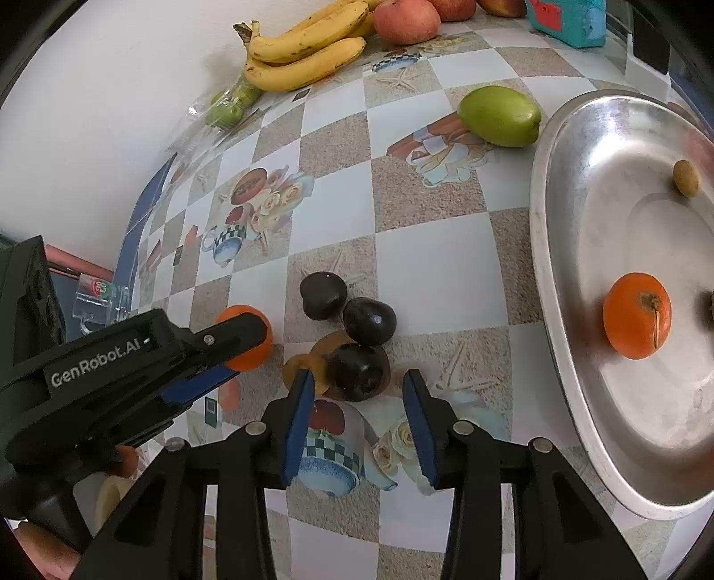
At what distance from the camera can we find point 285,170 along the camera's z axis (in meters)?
0.21

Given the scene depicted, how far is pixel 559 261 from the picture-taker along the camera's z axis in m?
0.09

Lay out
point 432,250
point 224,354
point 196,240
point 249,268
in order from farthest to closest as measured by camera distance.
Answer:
point 196,240 → point 249,268 → point 432,250 → point 224,354

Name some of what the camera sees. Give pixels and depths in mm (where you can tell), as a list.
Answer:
- green mango [499, 114]: 102 mm
- silver tray [562, 223]: 93 mm
- teal box [567, 18]

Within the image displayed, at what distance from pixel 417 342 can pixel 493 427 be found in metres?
0.06

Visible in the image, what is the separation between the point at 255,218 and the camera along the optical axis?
0.702 ft

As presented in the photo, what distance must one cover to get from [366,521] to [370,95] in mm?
312

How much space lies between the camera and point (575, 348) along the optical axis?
0.08m

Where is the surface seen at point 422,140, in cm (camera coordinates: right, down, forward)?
(4.5, -11.1, 15.5)

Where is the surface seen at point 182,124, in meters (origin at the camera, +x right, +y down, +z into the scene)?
(-0.320, -0.337, 0.345)

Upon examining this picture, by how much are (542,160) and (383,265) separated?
0.332 ft

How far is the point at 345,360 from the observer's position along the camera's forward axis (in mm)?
125

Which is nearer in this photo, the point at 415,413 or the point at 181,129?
the point at 415,413

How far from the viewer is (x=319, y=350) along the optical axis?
15.6 centimetres

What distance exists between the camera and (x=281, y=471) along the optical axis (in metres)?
0.06

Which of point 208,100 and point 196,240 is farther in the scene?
point 208,100

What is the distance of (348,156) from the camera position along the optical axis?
0.595ft

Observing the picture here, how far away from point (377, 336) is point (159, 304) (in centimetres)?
30.8
